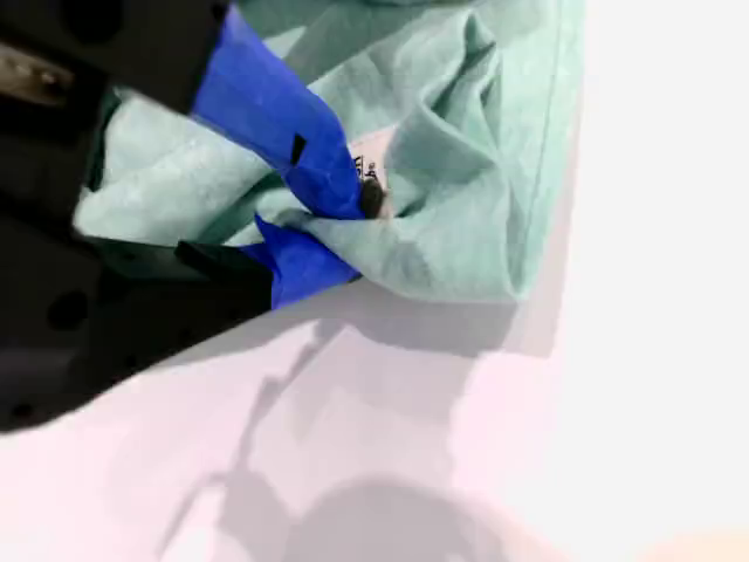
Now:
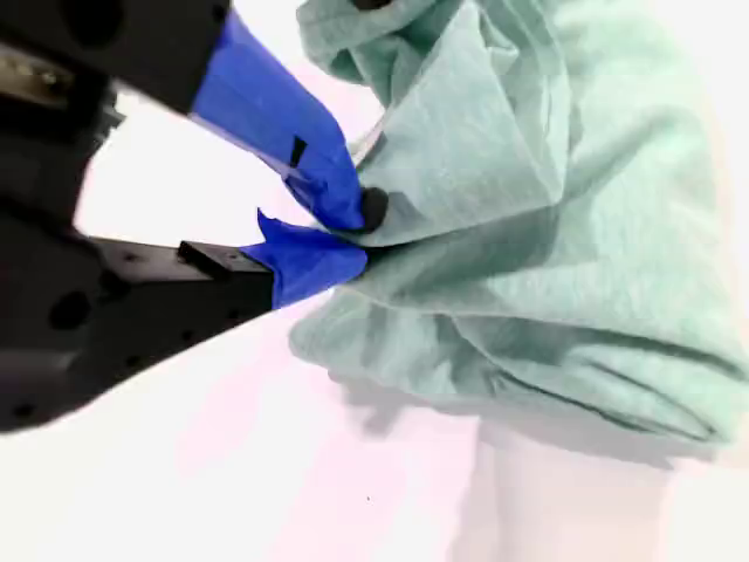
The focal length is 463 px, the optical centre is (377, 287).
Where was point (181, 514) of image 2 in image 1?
out of view
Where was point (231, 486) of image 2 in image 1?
out of view
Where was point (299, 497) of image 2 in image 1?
out of view
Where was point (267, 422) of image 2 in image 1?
out of view
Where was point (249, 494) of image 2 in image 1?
out of view
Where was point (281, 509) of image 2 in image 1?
out of view
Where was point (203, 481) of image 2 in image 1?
out of view
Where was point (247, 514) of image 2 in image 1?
out of view
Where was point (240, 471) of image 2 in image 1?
out of view
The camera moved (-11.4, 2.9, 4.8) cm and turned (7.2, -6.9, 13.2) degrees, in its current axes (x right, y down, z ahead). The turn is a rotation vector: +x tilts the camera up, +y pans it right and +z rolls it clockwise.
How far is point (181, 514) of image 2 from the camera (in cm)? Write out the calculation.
In image 1: out of view, so can't triangulate
Estimated depth: about 22.2 cm
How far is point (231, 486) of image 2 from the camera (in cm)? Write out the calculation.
In image 1: out of view, so can't triangulate
Estimated depth: about 20.1 cm
